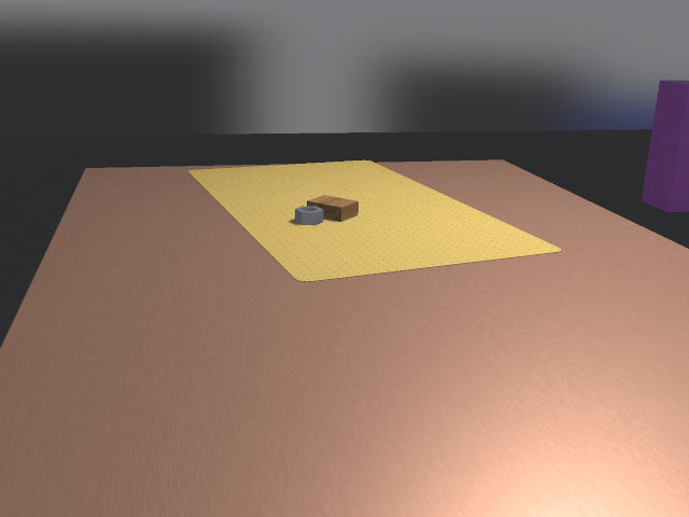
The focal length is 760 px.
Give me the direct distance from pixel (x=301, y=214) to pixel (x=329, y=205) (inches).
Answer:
About 2.2 inches
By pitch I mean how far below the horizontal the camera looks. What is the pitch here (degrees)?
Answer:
About 19°
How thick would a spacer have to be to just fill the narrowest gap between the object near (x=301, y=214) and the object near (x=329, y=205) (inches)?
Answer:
About 0.3 inches
